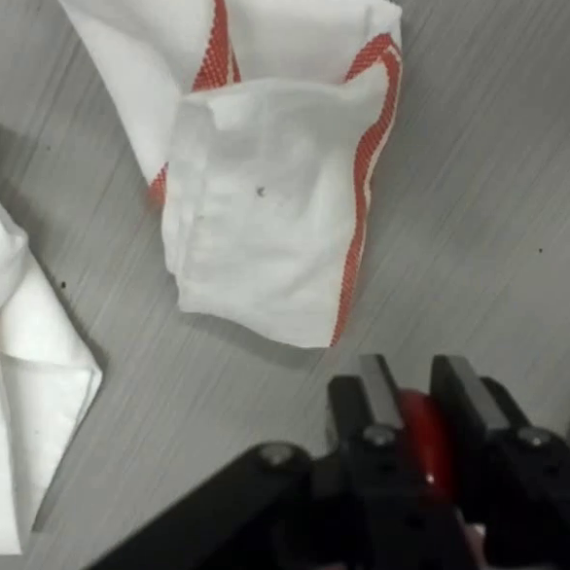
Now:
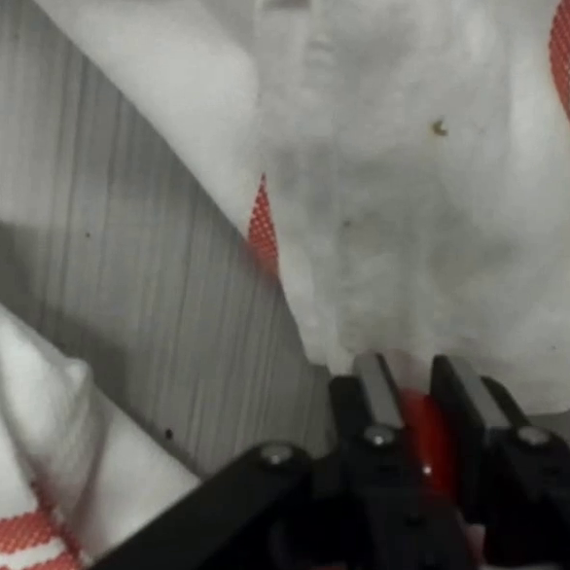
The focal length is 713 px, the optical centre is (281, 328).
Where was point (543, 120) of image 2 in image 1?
[334, 192]
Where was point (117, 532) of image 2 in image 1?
[13, 335]
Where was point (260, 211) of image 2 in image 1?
[161, 177]
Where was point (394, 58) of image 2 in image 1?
[243, 155]
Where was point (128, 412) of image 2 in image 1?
[42, 266]
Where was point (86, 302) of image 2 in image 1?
[34, 188]
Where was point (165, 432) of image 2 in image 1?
[61, 283]
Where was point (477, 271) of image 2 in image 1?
[271, 261]
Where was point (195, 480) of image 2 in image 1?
[71, 319]
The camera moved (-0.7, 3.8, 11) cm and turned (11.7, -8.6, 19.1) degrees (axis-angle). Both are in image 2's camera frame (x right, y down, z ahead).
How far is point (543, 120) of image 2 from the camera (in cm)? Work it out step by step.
Same point in image 1: (334, 192)
Lens distortion: small
Without the rotation = (334, 192) rotated by (-11.7, 8.6, -19.1) degrees = (416, 308)
Disparity in y = 308 − 120 = 188 px
Pixels from centre = 308 − 328 = -20 px
Depth = (focal length × move down − pixels from centre × move ahead) ÷ disparity = (713 × 3.8 − (-20) × 11) ÷ 188 = (2709.4 − (-220)) ÷ 188 = 2929.4 ÷ 188 = 15.6 cm
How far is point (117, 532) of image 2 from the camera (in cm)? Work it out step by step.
Same point in image 1: (13, 335)
Lens distortion: small
Without the rotation = (13, 335) rotated by (-11.7, 8.6, -19.1) degrees = (162, 547)
Disparity in x = 162 − 117 = 45 px
Pixels from centre = 162 − 281 = -119 px
Depth = (focal length × move right − pixels from centre × move ahead) ÷ disparity = (713 × (-0.7) − (-119) × 11) ÷ 45 = (-499.1 − (-1309)) ÷ 45 = 809.9 ÷ 45 = 18.0 cm
